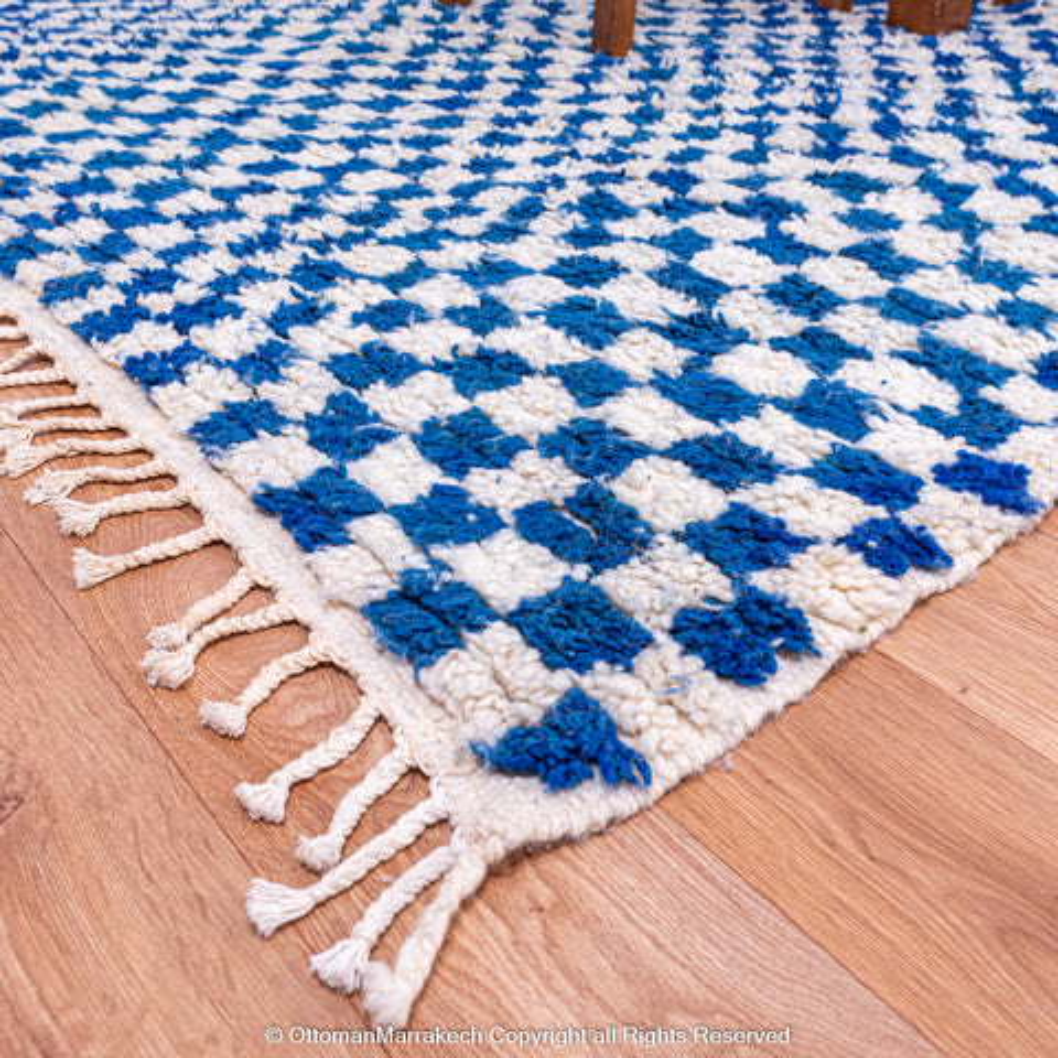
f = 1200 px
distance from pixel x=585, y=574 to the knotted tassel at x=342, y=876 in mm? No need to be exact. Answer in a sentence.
Pixel x=585, y=574 and the knotted tassel at x=342, y=876 sit about 189 mm from each other.

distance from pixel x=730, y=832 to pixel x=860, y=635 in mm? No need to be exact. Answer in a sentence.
Pixel x=730, y=832 and pixel x=860, y=635 sit about 125 mm from each other.

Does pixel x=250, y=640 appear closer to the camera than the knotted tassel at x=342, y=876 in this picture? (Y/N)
N

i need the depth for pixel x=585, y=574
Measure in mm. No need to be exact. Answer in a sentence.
The picture puts pixel x=585, y=574 at a depth of 577 mm.

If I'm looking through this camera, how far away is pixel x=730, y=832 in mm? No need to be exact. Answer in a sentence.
From where the picture was taken, pixel x=730, y=832 is about 487 mm away.

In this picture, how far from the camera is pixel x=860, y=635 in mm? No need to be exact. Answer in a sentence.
The distance from the camera to pixel x=860, y=635 is 557 mm.

